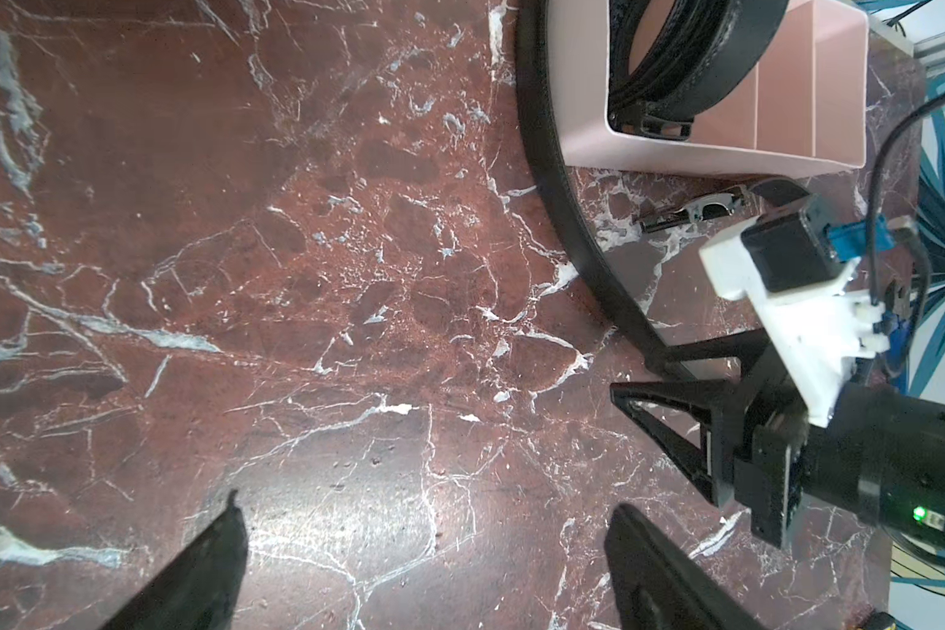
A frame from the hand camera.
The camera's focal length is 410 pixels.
- What about the black belt at pixel 725,16, within 0.34 metres of the jaw tips?
- Yes.
